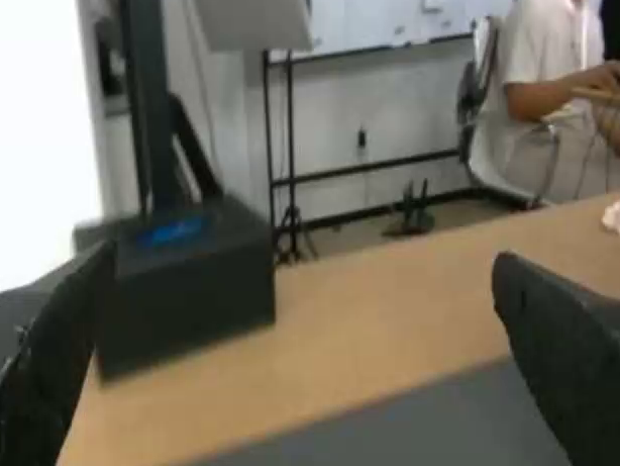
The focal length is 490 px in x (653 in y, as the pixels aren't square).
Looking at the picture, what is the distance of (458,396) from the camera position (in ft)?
1.522

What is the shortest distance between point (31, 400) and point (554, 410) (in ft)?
0.343

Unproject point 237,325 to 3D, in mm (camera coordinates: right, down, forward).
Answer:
(-80, 77, 532)

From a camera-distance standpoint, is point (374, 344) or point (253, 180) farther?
point (253, 180)

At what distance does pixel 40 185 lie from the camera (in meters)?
0.552

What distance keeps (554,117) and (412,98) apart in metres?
1.392

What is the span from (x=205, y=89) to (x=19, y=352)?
2772 millimetres

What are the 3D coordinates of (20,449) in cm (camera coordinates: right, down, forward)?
(-5.1, 2.9, 8.0)

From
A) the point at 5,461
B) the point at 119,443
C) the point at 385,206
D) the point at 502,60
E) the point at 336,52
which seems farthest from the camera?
the point at 385,206

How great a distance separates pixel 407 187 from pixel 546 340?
128.94 inches

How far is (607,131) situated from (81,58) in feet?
5.725

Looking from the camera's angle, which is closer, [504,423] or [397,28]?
[504,423]

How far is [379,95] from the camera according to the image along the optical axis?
10.297ft

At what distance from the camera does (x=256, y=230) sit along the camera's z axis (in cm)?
54.0

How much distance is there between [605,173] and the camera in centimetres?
178.5

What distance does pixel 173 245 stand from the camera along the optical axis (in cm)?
51.4

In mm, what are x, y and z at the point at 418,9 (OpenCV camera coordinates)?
(611, -953, 2916)

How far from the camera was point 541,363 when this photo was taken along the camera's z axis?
0.110 m

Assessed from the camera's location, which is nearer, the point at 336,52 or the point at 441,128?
the point at 336,52

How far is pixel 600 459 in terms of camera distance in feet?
0.307

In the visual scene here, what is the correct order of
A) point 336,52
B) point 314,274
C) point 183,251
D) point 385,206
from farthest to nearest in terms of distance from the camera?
point 385,206, point 336,52, point 314,274, point 183,251

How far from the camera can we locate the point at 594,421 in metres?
0.095

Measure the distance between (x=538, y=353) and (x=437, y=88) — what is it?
131.38 inches
